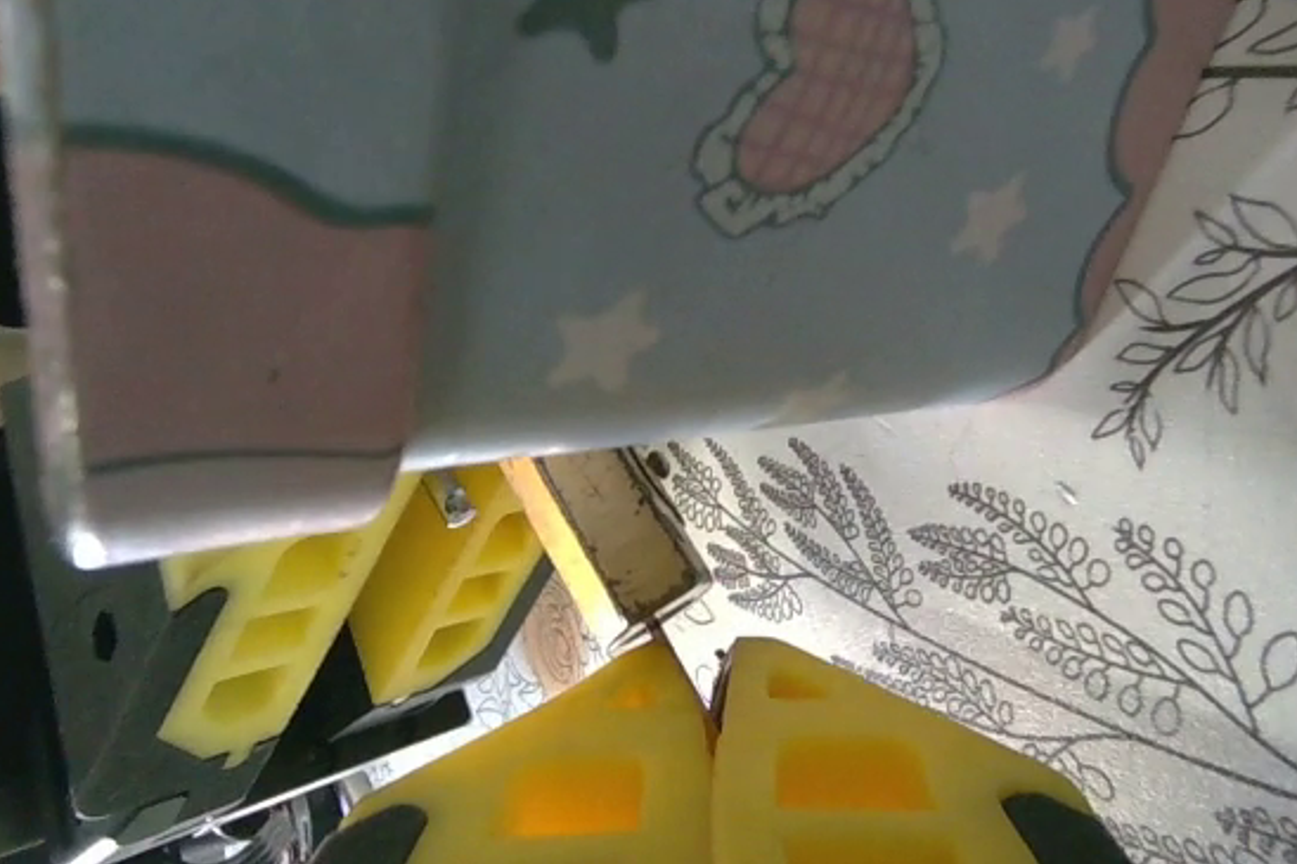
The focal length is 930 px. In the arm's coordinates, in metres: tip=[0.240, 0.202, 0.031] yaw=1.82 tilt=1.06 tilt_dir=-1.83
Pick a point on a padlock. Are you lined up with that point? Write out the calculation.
Padlock: at (611, 538)
Going straight down, the gripper lands at: (868, 653)
Offset right in the picture: about -0.010 m
Offset up in the picture: about 0.015 m
Picture right, in the arm's axes = (cos(yaw), sin(yaw)) = (cos(1.82), sin(1.82)) = (-0.247, 0.969)
Picture up, in the arm's axes = (-sin(yaw), cos(yaw)) = (-0.969, -0.247)
Move = offset right * picture right + offset up * picture up = -0.010 * (-0.247, 0.969) + 0.015 * (-0.969, -0.247) = (-0.012, -0.013) m
Goal = tip + move = (0.240, 0.202) + (-0.012, -0.013) = (0.228, 0.189) m
Distance to move = sqrt((-0.012)^2 + (-0.013)^2) = 0.018 m
Lined up (within 0.02 m)? 0.018 < 0.02, so yes
